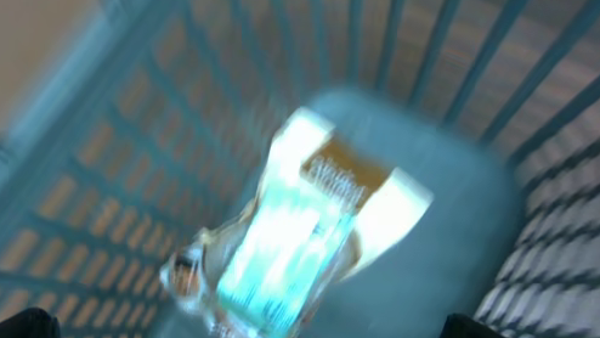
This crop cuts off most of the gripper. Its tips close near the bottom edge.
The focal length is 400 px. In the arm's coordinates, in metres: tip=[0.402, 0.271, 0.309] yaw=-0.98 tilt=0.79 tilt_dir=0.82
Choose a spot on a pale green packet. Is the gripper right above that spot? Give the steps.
Pale green packet: at (299, 231)
Going straight down, the gripper lands at: (308, 321)
Offset right in the picture ≈ -0.002 m
Offset up in the picture ≈ 0.074 m
Picture right, in the arm's axes = (cos(yaw), sin(yaw)) = (cos(-0.98), sin(-0.98)) = (0.557, -0.830)
Picture up, in the arm's axes = (-sin(yaw), cos(yaw)) = (0.830, 0.557)
Move = offset right * picture right + offset up * picture up = -0.002 * (0.557, -0.830) + 0.074 * (0.830, 0.557) = (0.060, 0.043) m
New position = tip + move = (0.402, 0.271) + (0.060, 0.043) = (0.462, 0.314) m
Length of the move = sqrt(0.060^2 + 0.043^2) = 0.074 m
Lined up (within 0.02 m)? 0.074 >= 0.02, so no
